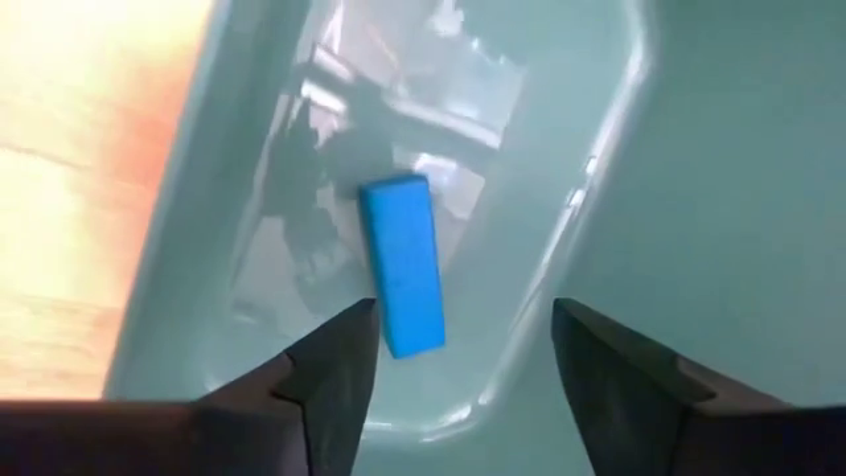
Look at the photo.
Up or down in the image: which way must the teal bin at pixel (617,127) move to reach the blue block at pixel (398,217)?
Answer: Down
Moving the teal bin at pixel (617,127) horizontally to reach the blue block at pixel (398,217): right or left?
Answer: Left
